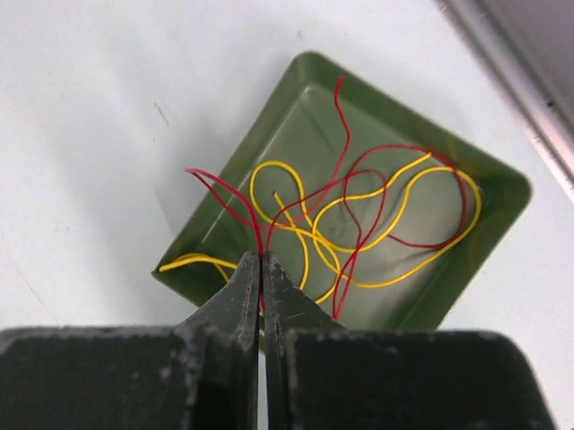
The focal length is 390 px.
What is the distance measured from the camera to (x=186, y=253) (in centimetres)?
31.2

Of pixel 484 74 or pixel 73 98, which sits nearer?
pixel 484 74

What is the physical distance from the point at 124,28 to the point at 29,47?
0.10 meters

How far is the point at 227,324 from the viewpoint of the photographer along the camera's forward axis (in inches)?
3.13

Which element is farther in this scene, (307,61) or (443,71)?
(443,71)

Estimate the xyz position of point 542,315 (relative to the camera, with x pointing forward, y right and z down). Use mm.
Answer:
(308, 197, 78)

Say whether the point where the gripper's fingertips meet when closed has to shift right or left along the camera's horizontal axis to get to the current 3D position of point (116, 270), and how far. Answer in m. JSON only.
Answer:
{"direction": "left", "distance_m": 0.147}

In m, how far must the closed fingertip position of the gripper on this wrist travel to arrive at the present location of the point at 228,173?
0.15

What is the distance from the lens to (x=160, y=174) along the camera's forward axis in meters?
0.34

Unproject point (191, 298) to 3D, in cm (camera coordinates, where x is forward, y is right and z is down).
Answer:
(26.7, -6.7, 5.9)

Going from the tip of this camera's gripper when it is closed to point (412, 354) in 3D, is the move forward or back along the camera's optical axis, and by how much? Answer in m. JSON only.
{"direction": "back", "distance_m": 0.115}

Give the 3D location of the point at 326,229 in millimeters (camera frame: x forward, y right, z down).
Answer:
(321, 31, 12)

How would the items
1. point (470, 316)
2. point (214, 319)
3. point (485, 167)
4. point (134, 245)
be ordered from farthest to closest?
point (134, 245)
point (470, 316)
point (485, 167)
point (214, 319)

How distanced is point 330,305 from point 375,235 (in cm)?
6.8

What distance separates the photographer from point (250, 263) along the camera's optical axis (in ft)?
0.42

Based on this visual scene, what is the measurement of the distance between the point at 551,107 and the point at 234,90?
0.858 feet

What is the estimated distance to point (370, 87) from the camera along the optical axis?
0.874 feet

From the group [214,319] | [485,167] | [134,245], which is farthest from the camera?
[134,245]

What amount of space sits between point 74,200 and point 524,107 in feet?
1.31

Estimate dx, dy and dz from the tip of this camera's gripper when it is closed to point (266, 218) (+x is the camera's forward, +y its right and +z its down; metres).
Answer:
(0.176, -0.008, -0.015)

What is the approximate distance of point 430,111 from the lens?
321 mm

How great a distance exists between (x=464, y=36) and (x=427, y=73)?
49 millimetres

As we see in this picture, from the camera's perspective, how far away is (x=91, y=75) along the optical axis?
0.35 m

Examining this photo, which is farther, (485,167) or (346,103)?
(346,103)

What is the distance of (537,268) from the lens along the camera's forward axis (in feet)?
1.01

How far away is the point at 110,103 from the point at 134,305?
0.614 ft

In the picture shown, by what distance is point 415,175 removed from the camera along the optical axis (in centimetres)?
31.4
